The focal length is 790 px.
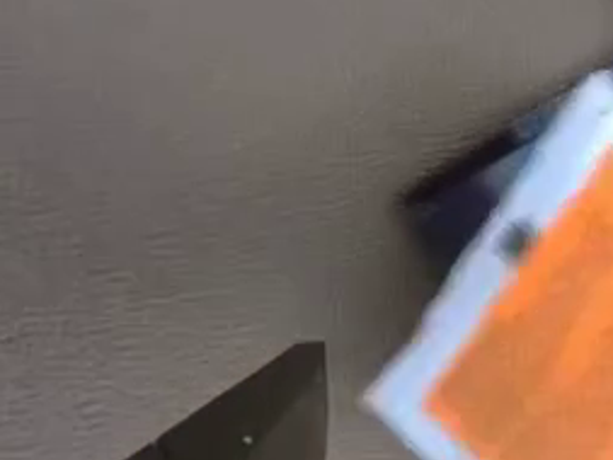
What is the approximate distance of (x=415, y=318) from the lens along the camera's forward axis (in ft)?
0.454

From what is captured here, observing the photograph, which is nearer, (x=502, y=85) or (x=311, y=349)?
(x=311, y=349)

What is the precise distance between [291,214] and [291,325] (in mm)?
18

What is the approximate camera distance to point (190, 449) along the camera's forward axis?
0.073 meters

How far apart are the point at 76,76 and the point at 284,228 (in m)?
0.038

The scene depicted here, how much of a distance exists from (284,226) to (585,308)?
0.185 feet

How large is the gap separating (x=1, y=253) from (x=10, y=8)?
0.033 m

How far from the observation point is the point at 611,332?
0.457 feet

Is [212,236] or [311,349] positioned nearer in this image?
[311,349]

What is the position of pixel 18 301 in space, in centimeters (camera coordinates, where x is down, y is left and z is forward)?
(1.0, 3.9, 11.4)

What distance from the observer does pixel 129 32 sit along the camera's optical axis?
0.116 meters

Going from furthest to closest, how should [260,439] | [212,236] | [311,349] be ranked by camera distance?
1. [212,236]
2. [311,349]
3. [260,439]

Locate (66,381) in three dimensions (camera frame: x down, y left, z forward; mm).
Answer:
(22, 34, 117)

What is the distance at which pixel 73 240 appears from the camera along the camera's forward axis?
116 millimetres

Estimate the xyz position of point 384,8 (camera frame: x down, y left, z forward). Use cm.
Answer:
(-3.7, -1.3, 13.0)

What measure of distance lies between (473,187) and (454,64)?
2.2cm

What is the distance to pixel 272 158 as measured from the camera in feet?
0.412

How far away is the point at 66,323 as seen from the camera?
0.116 meters

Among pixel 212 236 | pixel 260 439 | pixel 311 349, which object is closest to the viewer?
pixel 260 439

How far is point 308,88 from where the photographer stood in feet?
0.416

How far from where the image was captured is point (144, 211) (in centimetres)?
11.9

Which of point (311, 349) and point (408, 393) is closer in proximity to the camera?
point (311, 349)

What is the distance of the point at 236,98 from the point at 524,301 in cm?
5.9
